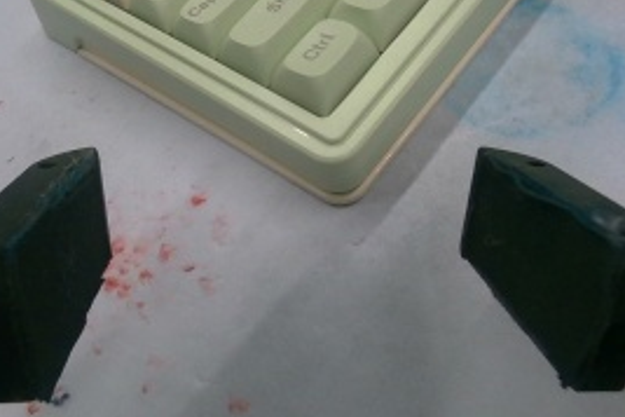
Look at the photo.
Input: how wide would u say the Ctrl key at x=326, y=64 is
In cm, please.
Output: 2.3
